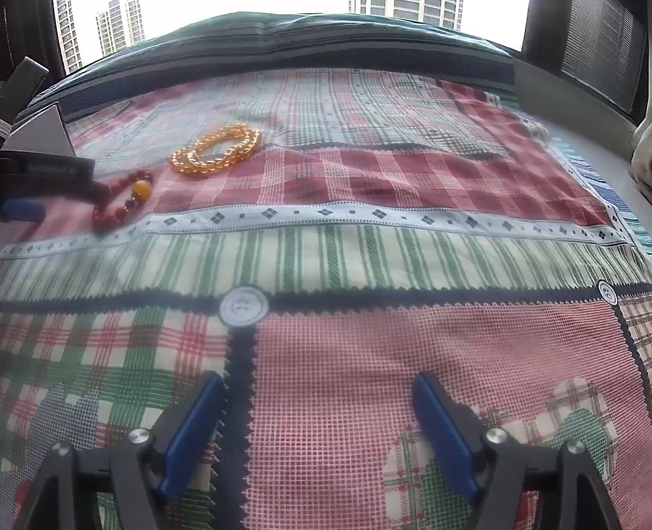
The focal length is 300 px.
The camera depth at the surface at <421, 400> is 3.8 in.
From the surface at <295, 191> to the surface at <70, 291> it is 6.6 in.
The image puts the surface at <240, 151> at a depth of 9.7 in.
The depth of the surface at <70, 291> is 5.6 in.
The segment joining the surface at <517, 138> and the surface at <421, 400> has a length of 15.4 in.
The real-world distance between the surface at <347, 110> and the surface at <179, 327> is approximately 12.3 in.
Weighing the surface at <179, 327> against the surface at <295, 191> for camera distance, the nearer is the surface at <179, 327>.
